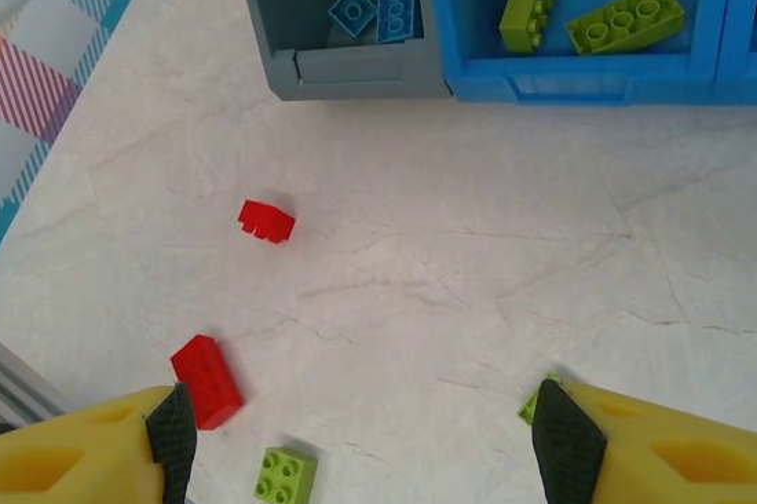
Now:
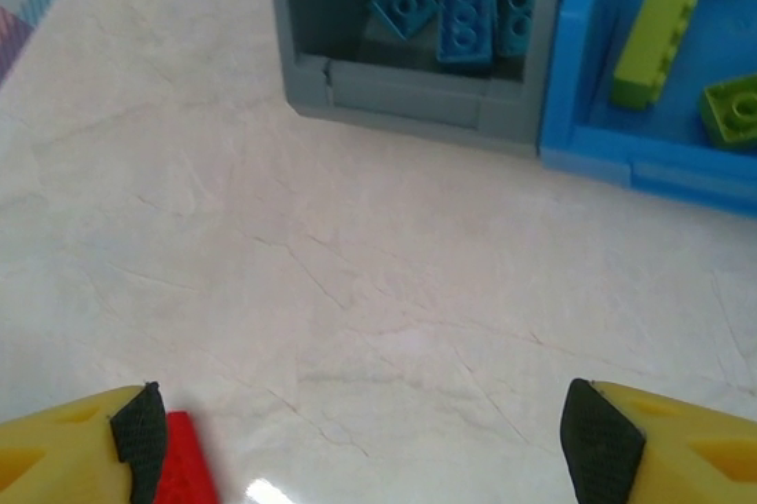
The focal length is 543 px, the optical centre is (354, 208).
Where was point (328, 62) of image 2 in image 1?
[295, 52]
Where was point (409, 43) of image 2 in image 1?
[362, 39]
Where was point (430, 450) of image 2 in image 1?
[398, 329]
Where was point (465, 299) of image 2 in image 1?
[417, 213]
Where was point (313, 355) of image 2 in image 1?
[307, 278]
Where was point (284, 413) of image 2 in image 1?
[288, 325]
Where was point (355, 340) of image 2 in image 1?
[338, 260]
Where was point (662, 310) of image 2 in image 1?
[560, 191]
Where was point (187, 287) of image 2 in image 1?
[210, 248]
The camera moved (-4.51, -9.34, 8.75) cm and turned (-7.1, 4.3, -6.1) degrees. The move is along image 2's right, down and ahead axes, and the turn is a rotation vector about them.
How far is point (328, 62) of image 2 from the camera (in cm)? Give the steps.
Match in image 1: (295, 52)
Lens distortion: small
Without the rotation = (295, 52) rotated by (7.1, -4.3, 6.1) degrees = (271, -34)
Parallax in y = -34 − 62 = -96 px
Pixels from centre = -34 − 208 = -242 px
Depth = (focal length × move down − pixels from centre × move ahead) / parallax = (543 × (-9.34) − (-242) × 8.75) / (-96) = (-5071.62 − (-2117.5)) / (-96) = -2954.12 / (-96) = 30.8 cm
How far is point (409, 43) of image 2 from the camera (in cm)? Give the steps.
Match in image 1: (362, 39)
Lens distortion: small
Without the rotation = (362, 39) rotated by (7.1, -4.3, 6.1) degrees = (343, -38)
Parallax in y = -38 − 43 = -81 px
Pixels from centre = -38 − 208 = -246 px
Depth = (focal length × move down − pixels from centre × move ahead) / parallax = (543 × (-9.34) − (-246) × 8.75) / (-81) = (-5071.62 − (-2152.5)) / (-81) = -2919.12 / (-81) = 36.0 cm
